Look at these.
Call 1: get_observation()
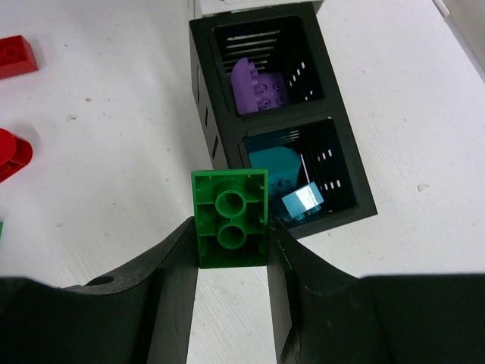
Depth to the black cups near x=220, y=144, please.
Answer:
240 mm
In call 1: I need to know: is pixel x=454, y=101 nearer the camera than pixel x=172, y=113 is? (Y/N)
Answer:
N
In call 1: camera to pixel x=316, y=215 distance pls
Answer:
249 mm
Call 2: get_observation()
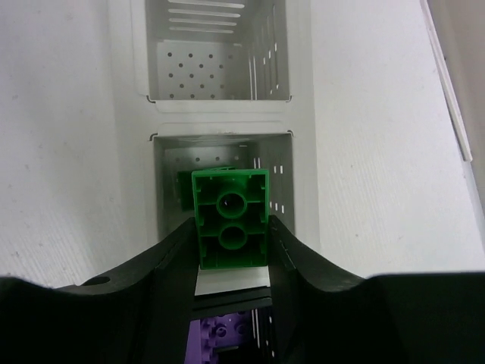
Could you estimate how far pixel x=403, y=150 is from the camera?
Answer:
338 mm
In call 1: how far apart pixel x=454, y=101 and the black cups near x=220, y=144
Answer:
374 mm
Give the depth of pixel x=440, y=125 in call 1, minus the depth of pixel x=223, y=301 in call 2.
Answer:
248 mm
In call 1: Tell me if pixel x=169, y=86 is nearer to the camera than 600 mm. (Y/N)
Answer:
Y
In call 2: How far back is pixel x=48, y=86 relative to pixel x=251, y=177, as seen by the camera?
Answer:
116 mm
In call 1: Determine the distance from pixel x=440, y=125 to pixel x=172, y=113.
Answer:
362 mm
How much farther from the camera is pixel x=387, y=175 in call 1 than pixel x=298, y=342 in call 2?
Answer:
323 mm
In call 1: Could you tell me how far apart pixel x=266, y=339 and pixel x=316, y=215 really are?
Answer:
179 mm
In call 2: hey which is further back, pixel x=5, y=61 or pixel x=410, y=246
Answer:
pixel x=410, y=246
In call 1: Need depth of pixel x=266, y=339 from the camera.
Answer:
339 mm
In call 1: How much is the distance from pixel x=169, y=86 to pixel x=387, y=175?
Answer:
296 mm
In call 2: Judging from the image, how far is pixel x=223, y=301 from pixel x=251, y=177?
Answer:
74 mm
